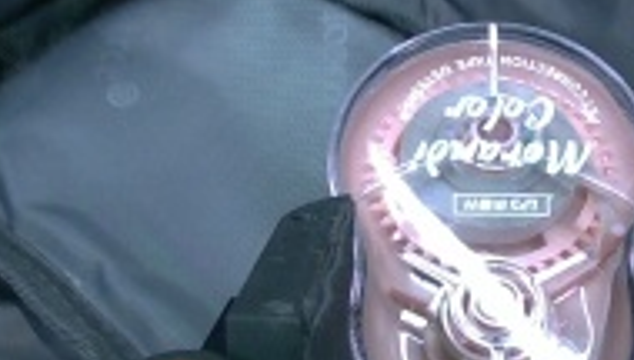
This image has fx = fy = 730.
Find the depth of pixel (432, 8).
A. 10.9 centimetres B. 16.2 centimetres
B. 16.2 centimetres
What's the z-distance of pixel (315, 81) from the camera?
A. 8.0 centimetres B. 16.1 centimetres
B. 16.1 centimetres
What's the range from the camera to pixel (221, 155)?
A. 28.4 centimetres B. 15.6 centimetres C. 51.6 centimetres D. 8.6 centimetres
B. 15.6 centimetres
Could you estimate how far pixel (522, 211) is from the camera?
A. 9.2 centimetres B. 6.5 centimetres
A. 9.2 centimetres
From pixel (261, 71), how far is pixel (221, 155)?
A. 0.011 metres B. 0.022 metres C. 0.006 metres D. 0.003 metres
B. 0.022 metres
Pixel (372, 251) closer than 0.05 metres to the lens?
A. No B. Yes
A. No
